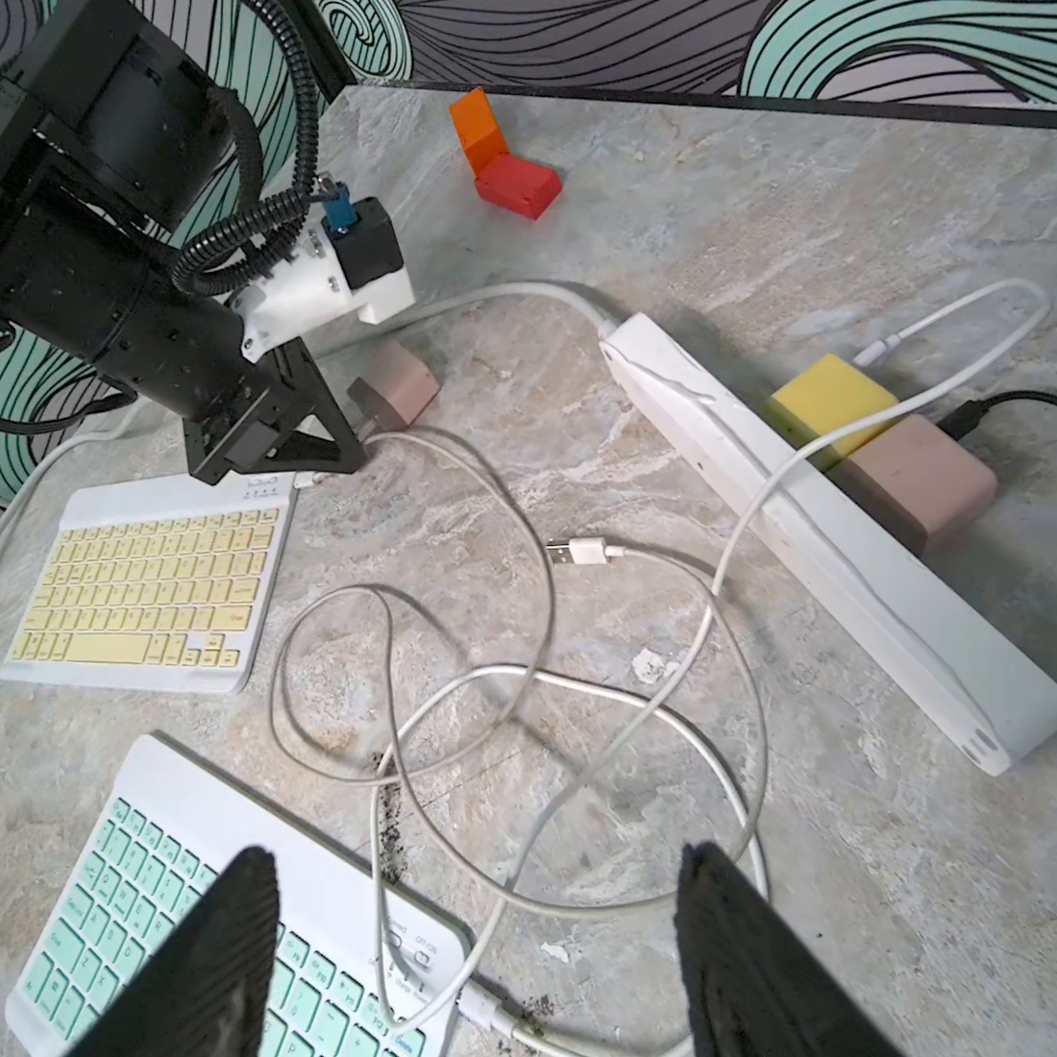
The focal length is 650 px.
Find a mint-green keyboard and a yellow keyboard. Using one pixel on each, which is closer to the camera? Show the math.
Mint-green keyboard: at (122, 871), depth ≈ 36.2 cm
Yellow keyboard: at (156, 582), depth ≈ 45.2 cm
Compare the depths: 36.2 < 45.2
Closer to the camera: mint-green keyboard
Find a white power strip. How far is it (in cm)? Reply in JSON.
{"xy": [823, 520], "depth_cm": 24.0}
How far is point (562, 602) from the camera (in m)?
0.312
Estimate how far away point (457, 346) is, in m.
0.415
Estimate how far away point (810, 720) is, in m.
0.250
